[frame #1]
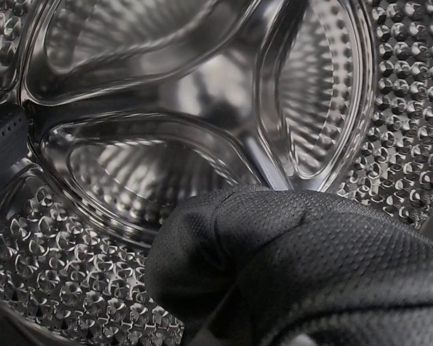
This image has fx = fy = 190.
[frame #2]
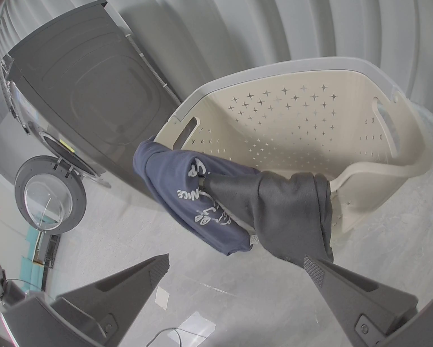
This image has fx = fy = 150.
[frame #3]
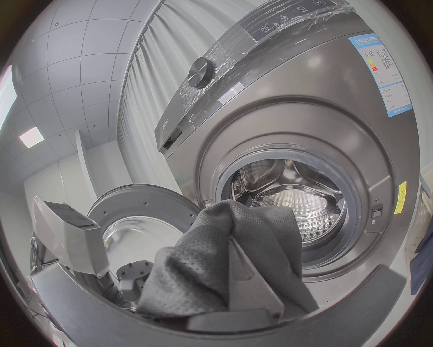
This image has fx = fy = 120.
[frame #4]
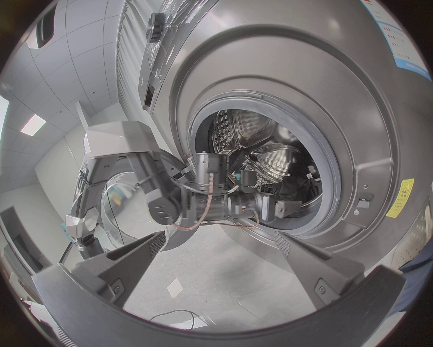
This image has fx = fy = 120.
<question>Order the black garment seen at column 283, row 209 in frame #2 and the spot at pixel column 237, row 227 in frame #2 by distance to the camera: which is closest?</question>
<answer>Between the black garment seen at column 283, row 209 in frame #2 and the spot at pixel column 237, row 227 in frame #2, the lens is nearest to the black garment seen at column 283, row 209 in frame #2.</answer>
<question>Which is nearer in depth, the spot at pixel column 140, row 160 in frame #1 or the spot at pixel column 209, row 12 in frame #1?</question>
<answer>Between the spot at pixel column 140, row 160 in frame #1 and the spot at pixel column 209, row 12 in frame #1, the one closer to the camera is the spot at pixel column 209, row 12 in frame #1.</answer>
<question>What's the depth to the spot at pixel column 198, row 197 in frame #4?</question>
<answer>The image puts the spot at pixel column 198, row 197 in frame #4 at a depth of 19 cm.</answer>
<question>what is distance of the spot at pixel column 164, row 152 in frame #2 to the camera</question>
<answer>The image puts the spot at pixel column 164, row 152 in frame #2 at a depth of 20 cm.</answer>
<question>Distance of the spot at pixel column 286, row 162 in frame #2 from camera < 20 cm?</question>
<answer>No</answer>
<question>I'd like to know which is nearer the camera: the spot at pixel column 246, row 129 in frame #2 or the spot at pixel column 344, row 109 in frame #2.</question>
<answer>When the spot at pixel column 246, row 129 in frame #2 and the spot at pixel column 344, row 109 in frame #2 are compared by distance to the camera, the closer is the spot at pixel column 344, row 109 in frame #2.</answer>
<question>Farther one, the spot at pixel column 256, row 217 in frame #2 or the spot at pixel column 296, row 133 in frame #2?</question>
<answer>Ranking the spot at pixel column 256, row 217 in frame #2 and the spot at pixel column 296, row 133 in frame #2 by depth, the farther comes out as the spot at pixel column 296, row 133 in frame #2.</answer>
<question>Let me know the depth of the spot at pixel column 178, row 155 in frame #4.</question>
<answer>The spot at pixel column 178, row 155 in frame #4 sits 38 cm from the camera.</answer>
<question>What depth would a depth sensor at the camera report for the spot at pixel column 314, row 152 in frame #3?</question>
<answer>The depth of the spot at pixel column 314, row 152 in frame #3 is 13 cm.</answer>
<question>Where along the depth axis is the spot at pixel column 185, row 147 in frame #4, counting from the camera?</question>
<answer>The depth of the spot at pixel column 185, row 147 in frame #4 is 33 cm.</answer>
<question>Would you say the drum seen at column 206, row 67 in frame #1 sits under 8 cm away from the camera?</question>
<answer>No</answer>
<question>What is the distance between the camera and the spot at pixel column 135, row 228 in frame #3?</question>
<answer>The spot at pixel column 135, row 228 in frame #3 is at a depth of 26 cm.</answer>
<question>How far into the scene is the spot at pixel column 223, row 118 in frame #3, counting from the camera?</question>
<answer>The z-distance from the camera to the spot at pixel column 223, row 118 in frame #3 is 20 cm.</answer>
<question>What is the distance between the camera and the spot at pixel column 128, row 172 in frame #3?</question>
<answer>The estimated depth of the spot at pixel column 128, row 172 in frame #3 from the camera is 327 cm.</answer>
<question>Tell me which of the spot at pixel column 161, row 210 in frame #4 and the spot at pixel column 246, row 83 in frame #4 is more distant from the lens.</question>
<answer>Of the pair the spot at pixel column 161, row 210 in frame #4 and the spot at pixel column 246, row 83 in frame #4, the one farther out is the spot at pixel column 161, row 210 in frame #4.</answer>
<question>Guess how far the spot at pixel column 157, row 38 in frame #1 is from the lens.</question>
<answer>The spot at pixel column 157, row 38 in frame #1 appears at a camera distance of 17 cm.</answer>
